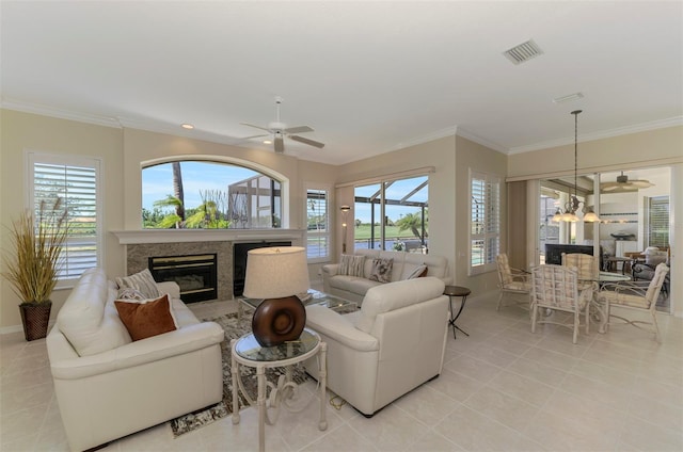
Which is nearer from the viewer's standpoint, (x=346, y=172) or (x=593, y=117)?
(x=593, y=117)

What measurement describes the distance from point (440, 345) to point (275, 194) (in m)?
4.82

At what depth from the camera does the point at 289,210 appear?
6277 mm

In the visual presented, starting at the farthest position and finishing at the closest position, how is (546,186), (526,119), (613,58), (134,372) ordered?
(546,186) > (526,119) > (613,58) > (134,372)

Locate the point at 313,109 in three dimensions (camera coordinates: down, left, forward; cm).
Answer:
(-158, 38, 390)

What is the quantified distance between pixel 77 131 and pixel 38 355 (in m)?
3.01

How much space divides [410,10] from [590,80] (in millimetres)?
2398

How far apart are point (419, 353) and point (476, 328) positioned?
1983 millimetres

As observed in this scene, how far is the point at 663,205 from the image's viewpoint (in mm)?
4617

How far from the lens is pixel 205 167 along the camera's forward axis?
18.2 ft

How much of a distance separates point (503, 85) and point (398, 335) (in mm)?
2948

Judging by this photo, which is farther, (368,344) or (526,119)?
(526,119)

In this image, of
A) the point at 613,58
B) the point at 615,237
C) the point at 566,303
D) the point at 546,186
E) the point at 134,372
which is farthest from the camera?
the point at 546,186

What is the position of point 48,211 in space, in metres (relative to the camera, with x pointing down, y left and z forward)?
(-0.20, 4.04, 3.99)

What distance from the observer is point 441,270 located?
14.8 ft

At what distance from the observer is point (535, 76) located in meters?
3.00

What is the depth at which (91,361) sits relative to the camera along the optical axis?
1.79 m

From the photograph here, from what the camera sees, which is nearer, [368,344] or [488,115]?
[368,344]

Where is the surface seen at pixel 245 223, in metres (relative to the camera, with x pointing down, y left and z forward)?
(-0.06, 1.99, 6.00)

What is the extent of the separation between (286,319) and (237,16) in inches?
89.3

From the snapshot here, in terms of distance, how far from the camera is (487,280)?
18.3 ft

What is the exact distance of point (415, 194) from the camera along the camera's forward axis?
229 inches

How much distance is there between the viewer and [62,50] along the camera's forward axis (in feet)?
8.51
